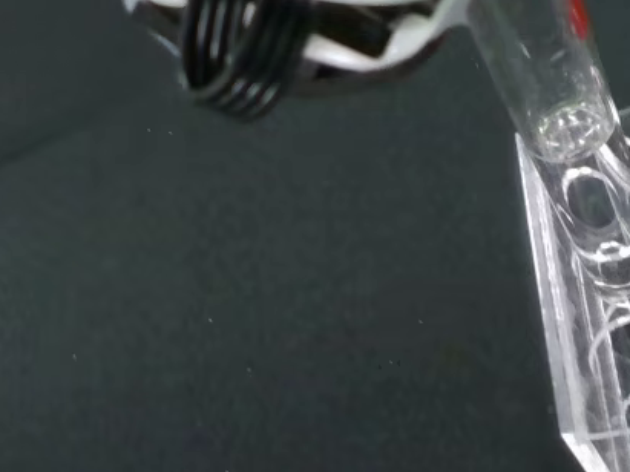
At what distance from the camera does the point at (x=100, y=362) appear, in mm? 368 millimeters from the camera.
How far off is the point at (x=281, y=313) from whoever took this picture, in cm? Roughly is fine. The point at (x=281, y=313) sits about 34 centimeters away.
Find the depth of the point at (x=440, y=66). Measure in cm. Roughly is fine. Estimated at 36 centimeters.
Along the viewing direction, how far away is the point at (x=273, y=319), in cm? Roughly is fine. Maybe 34 centimeters.
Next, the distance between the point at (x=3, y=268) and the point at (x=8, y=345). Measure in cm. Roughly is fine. Looks like 4 centimeters.
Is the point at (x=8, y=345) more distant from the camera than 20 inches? no
